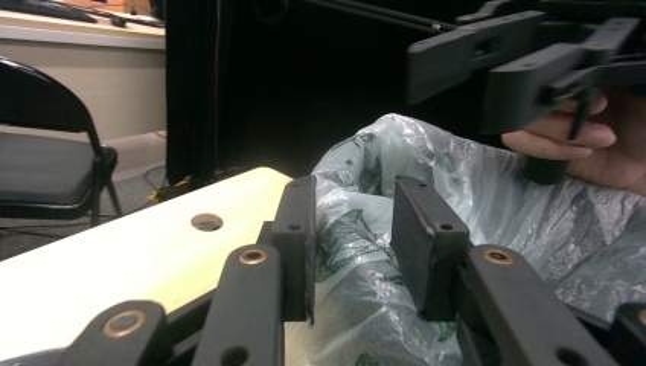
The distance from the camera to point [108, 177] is 96.6 cm.
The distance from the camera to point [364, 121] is 134.6 cm.
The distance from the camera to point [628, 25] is 14.1 cm.
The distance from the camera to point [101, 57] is 134.6 cm.
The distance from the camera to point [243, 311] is 5.9 cm.
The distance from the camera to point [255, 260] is 7.3 cm.
